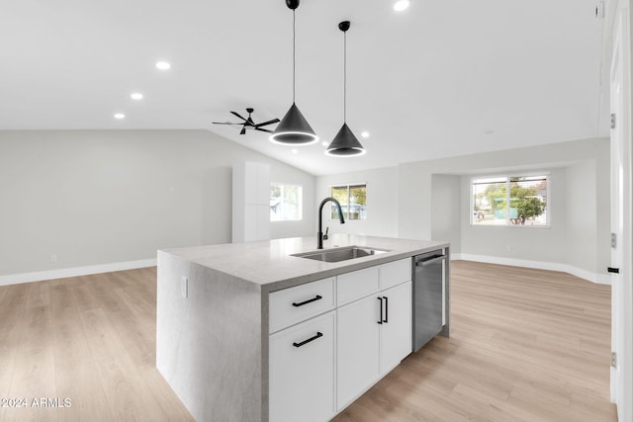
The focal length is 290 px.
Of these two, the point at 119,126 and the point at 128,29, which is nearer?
the point at 128,29

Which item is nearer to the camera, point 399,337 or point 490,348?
point 399,337

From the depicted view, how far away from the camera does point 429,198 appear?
20.9ft

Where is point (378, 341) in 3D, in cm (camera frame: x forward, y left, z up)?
(179, -38, -81)

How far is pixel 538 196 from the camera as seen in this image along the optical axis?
18.9ft

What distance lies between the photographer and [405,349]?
6.82 ft

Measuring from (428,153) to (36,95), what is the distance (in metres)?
6.27

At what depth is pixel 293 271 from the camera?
4.50ft

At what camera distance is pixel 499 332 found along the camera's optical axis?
2.74 m

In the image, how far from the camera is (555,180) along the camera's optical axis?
5.51 metres

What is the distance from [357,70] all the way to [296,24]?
43.4 inches

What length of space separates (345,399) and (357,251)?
1.10 meters

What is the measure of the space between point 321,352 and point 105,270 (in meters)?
5.66

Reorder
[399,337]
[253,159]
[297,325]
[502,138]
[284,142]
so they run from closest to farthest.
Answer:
1. [297,325]
2. [399,337]
3. [284,142]
4. [502,138]
5. [253,159]

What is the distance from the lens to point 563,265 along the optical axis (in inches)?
212

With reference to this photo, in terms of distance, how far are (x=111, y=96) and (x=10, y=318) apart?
284 centimetres

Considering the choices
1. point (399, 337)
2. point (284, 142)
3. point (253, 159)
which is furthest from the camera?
point (253, 159)

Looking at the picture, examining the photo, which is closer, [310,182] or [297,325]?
[297,325]

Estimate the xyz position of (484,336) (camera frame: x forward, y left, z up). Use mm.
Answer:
(2648, -1539, -1153)

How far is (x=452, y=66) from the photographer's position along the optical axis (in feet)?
10.6

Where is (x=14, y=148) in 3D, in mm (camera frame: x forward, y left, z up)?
(4582, 4798, 989)

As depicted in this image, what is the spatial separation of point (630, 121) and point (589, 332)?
2.71 metres

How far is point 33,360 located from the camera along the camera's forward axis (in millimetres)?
2250
